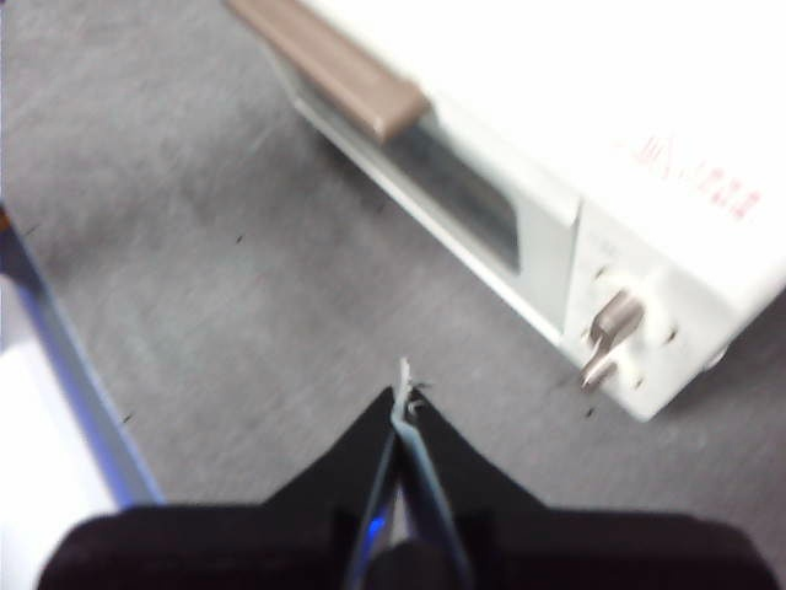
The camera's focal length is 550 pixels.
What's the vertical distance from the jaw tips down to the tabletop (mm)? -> The tips are 238mm up.
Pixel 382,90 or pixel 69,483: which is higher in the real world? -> Pixel 382,90 is higher.
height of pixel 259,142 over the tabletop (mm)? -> Its height is 0mm.
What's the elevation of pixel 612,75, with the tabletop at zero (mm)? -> It's 199mm up.
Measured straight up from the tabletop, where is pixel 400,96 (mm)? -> It's 192mm up.
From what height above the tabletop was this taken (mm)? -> It's 368mm up.
